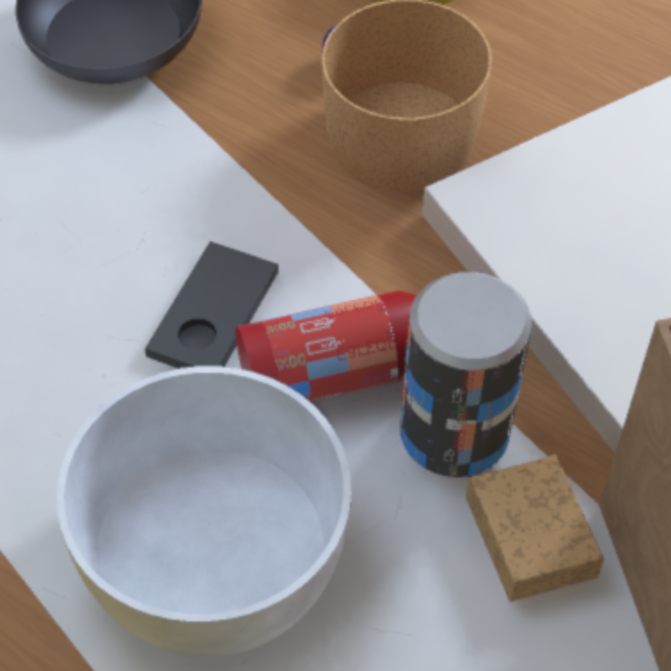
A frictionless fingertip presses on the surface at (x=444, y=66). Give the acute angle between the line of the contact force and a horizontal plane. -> approx. 5 deg
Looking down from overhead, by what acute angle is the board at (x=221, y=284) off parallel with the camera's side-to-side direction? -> approx. 67 deg
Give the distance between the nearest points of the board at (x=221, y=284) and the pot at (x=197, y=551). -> approx. 43 mm
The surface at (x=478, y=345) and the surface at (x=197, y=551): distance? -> approx. 206 mm
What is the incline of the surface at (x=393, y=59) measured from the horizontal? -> approx. 85 deg
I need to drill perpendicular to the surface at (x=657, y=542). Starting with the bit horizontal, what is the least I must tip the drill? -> approx. 0 deg
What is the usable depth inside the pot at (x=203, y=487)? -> approx. 68 mm
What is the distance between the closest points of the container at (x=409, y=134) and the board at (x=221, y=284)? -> approx. 94 mm
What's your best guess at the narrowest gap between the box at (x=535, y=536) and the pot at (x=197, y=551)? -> approx. 76 mm
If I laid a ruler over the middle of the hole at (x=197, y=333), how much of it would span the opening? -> approx. 25 mm
